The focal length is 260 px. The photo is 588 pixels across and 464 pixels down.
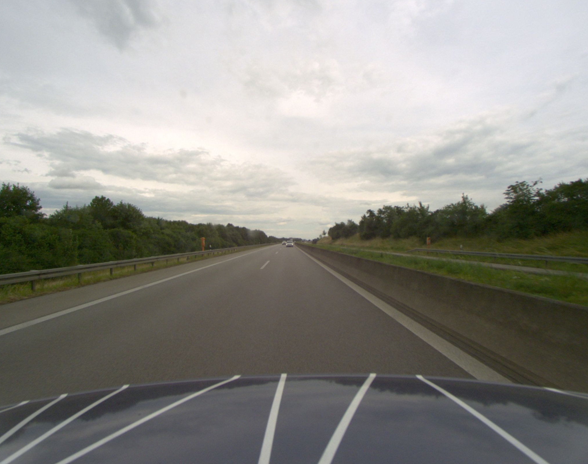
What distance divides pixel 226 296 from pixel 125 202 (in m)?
57.0

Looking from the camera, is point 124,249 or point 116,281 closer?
point 116,281

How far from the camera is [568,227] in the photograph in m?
21.7

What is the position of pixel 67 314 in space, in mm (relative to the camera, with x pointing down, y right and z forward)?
(2028, -5604, 6183)

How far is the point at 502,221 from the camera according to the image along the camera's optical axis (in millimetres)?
28756

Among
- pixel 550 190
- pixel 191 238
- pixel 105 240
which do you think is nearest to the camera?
pixel 550 190

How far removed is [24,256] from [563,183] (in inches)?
1937

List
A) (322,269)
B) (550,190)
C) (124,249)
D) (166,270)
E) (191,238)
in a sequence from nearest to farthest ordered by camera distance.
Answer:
1. (322,269)
2. (166,270)
3. (550,190)
4. (124,249)
5. (191,238)

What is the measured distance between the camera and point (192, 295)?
818cm

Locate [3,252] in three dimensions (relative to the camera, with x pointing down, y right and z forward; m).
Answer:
(1.76, -24.50, 21.16)

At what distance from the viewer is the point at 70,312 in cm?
631

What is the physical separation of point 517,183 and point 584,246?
9715 mm

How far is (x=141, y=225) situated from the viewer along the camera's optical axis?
54.1 meters

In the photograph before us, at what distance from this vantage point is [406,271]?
7.01m

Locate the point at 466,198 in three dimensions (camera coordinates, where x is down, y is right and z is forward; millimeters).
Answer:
(-4220, 21961, 34756)

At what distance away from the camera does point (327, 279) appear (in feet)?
35.7

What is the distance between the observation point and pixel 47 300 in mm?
7810

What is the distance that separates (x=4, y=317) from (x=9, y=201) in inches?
1738

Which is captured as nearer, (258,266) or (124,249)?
(258,266)

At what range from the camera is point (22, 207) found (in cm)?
3628

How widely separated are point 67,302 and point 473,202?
39.9 meters

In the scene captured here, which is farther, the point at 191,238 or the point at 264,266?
the point at 191,238

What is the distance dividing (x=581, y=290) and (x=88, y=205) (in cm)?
6434
